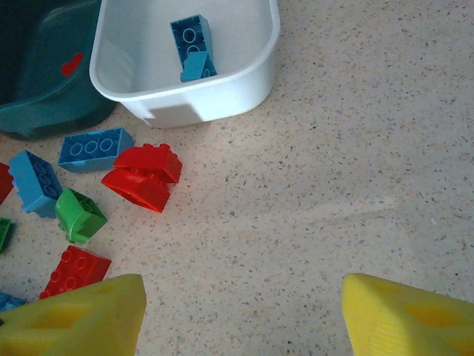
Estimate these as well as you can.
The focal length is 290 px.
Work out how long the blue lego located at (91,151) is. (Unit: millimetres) 69 mm.
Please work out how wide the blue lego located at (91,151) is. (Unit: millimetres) 37 mm.
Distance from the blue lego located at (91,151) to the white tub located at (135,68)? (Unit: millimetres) 102 mm.
